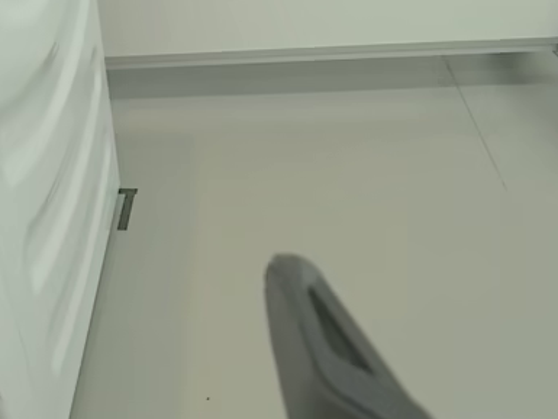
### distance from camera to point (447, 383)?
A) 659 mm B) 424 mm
A

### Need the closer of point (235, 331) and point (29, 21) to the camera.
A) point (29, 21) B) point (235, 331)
A

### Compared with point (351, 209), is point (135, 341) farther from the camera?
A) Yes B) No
B

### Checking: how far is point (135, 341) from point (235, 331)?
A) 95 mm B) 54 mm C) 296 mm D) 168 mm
A

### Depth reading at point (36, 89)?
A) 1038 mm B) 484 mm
B

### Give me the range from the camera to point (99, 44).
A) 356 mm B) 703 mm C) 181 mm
B

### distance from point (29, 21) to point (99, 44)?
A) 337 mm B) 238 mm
B

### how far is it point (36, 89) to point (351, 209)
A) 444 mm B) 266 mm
A

